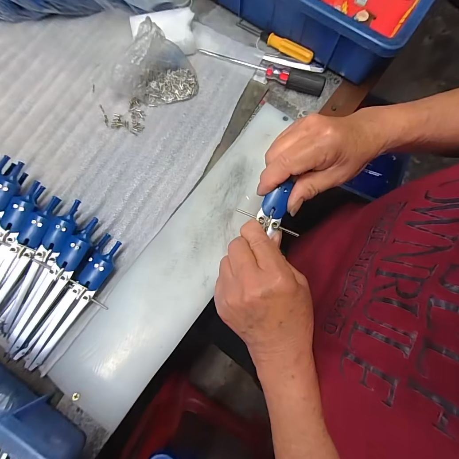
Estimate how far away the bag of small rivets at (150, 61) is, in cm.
32.5
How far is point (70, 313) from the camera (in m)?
0.265
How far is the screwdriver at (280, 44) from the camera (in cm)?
37.8
